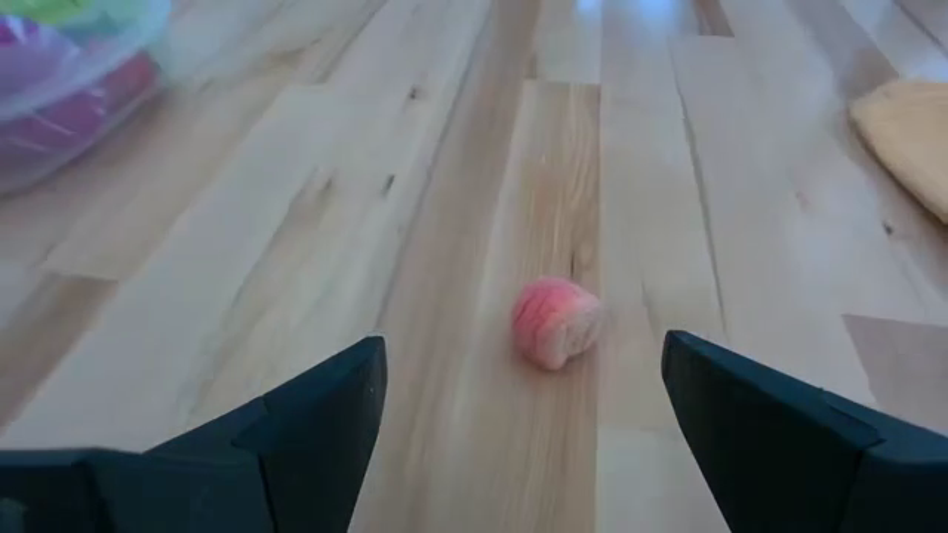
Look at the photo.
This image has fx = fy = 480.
Prompt: Along the approach axis only, how far from the fingertips to the small pink wrinkled toy fruit at x=557, y=311? (Unit: centimeters) Return JSON.
Response: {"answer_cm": 3.4}

Prompt: Test item: indicate whether the small pink wrinkled toy fruit at x=557, y=311 is located left or right of the gripper. Return JSON.
Response: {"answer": "right"}

